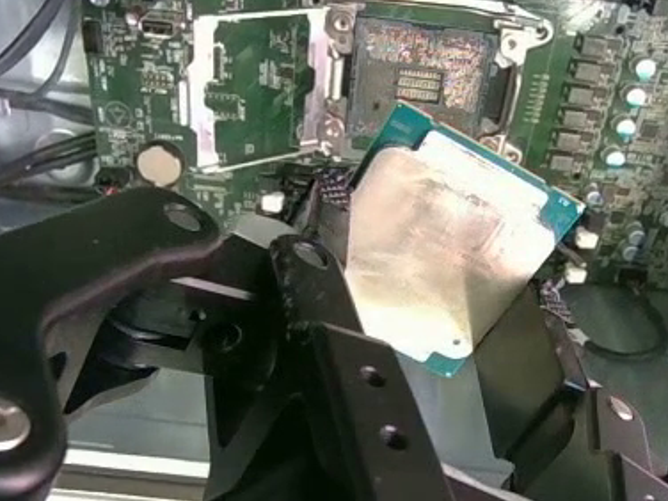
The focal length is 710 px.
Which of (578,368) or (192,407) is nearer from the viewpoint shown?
(578,368)

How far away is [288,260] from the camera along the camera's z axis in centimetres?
11.1

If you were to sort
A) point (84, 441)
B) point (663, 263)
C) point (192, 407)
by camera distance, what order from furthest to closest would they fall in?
point (663, 263), point (192, 407), point (84, 441)

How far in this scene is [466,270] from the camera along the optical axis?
0.146 metres

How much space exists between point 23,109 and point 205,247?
0.923ft

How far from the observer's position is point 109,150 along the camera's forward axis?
33.7cm

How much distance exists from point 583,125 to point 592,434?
0.758ft

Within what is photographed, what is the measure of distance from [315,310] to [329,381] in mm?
18

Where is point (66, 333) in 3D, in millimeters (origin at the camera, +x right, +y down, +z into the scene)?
(-30, 10, 82)

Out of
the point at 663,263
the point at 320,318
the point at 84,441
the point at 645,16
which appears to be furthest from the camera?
the point at 663,263

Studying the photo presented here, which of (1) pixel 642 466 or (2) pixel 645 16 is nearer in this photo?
(1) pixel 642 466

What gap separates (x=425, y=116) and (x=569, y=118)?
7.57 inches

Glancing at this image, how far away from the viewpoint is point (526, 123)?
312mm

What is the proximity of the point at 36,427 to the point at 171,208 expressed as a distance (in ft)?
0.158

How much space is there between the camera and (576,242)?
0.328 metres

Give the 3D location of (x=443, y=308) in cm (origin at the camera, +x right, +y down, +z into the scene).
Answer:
(2.4, 1.2, 15.1)

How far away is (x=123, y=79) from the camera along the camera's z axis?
318 mm

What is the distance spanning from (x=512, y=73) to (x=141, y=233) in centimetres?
23.8

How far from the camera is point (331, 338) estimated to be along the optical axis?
0.296 feet

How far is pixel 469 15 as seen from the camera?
289 millimetres

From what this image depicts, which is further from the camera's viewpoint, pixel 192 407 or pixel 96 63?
pixel 96 63

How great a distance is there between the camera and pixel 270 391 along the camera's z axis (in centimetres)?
9.7

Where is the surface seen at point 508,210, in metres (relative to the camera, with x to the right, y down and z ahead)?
(0.035, -0.008, 0.139)
